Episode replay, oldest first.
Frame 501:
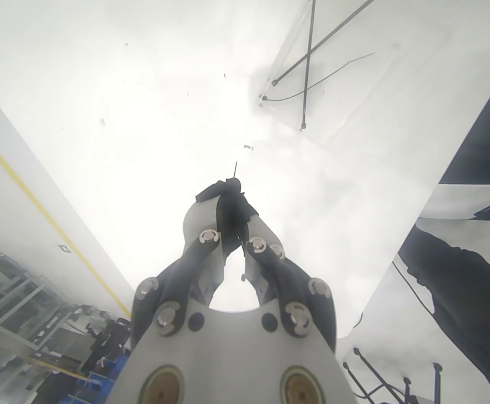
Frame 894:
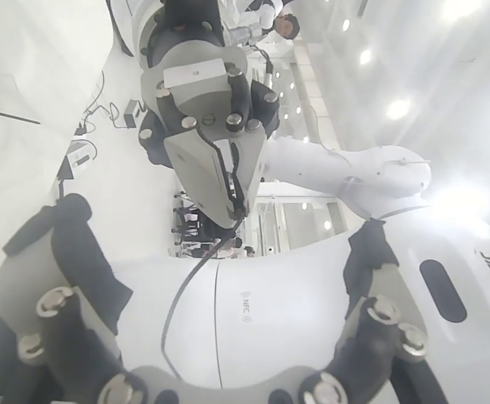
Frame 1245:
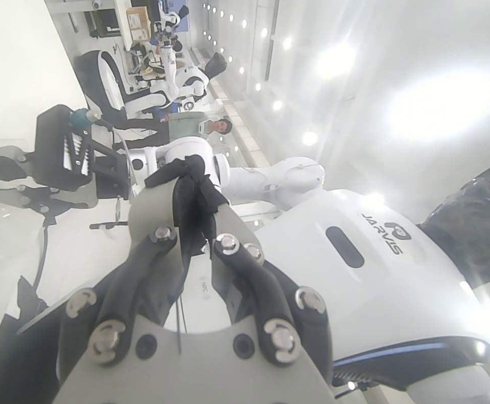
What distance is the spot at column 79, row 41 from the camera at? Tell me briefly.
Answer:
Its depth is about 6.4 ft.
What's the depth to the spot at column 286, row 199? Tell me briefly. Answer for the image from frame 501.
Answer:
It's 0.8 ft away.
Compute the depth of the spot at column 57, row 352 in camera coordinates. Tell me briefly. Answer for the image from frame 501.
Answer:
Approximately 8.9 ft.
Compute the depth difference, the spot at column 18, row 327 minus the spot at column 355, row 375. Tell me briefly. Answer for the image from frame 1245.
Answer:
That's about 0.6 ft.
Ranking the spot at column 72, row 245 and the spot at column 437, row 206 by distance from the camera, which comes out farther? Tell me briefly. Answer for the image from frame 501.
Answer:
The spot at column 72, row 245 sits farther back.
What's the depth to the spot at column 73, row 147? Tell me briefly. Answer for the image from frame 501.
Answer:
It's about 0.9 ft away.
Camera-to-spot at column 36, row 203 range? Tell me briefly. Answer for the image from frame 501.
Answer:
5.4 ft, roughly.
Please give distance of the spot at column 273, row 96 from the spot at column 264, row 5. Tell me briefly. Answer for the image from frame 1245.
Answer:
About 6.8 ft, straight-line.
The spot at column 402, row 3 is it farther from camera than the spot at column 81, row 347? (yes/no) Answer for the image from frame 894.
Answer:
Yes
